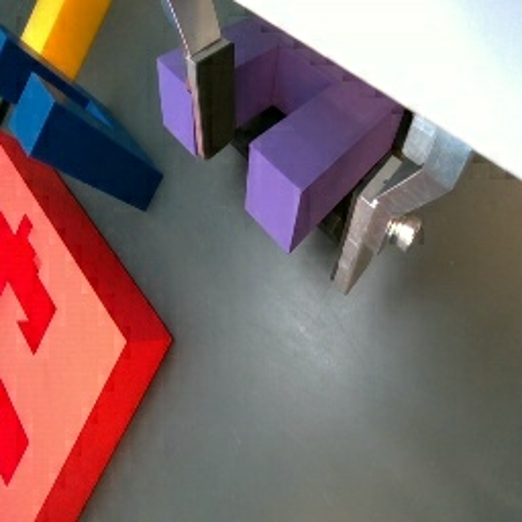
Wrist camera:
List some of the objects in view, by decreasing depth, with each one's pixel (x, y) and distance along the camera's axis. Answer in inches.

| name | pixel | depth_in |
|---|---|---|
| yellow block | [62, 31] | 12.1 |
| red puzzle box | [80, 345] | 8.7 |
| blue block | [80, 139] | 8.1 |

